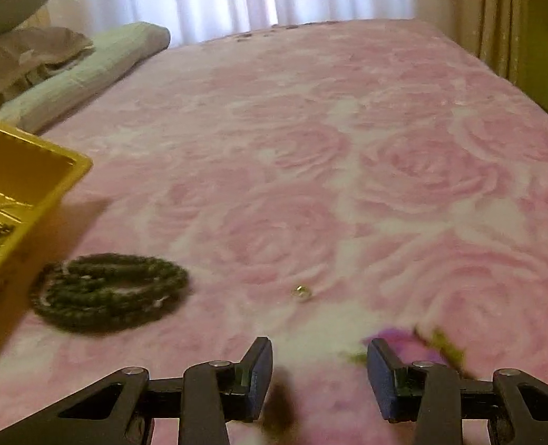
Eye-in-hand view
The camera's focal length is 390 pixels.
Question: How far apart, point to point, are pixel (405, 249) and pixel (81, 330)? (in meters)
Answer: The distance of pixel (405, 249) from pixel (81, 330) is about 0.195 meters.

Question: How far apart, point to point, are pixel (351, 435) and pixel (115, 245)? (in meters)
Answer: The distance of pixel (351, 435) from pixel (115, 245) is about 0.217 meters.

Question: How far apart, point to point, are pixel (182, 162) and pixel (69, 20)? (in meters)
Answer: The distance of pixel (182, 162) from pixel (69, 20) is about 1.984 meters.

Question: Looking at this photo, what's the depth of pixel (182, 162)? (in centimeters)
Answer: The camera is separated from pixel (182, 162) by 38.5 centimeters.

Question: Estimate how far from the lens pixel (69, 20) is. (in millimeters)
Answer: Relative to the camera, pixel (69, 20) sits at a depth of 1721 millimeters.

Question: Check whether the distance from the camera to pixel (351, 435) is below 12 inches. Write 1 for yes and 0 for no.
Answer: 1

